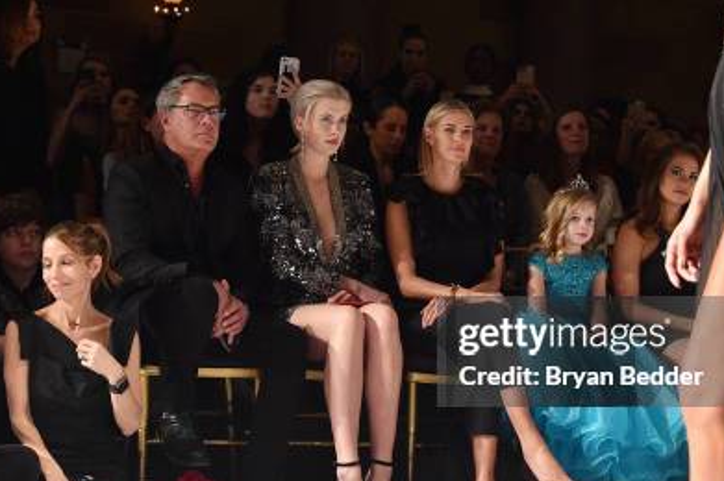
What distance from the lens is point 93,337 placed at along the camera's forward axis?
7.96 meters

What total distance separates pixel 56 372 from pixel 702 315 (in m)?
3.67

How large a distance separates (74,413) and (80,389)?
6cm

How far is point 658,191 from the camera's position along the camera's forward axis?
9429 millimetres

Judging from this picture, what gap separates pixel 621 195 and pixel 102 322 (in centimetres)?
386

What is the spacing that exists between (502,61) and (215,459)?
8.47 meters

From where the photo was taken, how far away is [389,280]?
9213 millimetres

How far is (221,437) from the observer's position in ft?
29.9

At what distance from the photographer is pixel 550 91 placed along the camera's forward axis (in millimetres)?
16568

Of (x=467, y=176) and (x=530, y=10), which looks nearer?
(x=467, y=176)

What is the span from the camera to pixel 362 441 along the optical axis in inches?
348

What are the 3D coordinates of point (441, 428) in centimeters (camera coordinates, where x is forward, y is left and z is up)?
(878, -22, -52)

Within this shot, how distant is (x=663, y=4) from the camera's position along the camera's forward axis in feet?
59.4

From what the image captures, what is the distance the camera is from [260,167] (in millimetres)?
9044

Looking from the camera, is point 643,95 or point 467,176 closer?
point 467,176

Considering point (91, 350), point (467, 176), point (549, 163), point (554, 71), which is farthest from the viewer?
point (554, 71)

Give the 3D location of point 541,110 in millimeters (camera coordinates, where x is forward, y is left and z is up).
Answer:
(11895, -678, 493)

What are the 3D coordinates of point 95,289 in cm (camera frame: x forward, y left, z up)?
(823, 70, -13)

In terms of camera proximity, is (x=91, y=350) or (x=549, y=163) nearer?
(x=91, y=350)

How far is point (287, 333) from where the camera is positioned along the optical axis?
329 inches

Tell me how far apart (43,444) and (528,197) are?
9.53 ft

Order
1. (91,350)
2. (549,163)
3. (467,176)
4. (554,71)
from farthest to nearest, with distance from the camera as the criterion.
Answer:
(554,71) > (549,163) > (467,176) > (91,350)

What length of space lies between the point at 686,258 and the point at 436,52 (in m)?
12.2
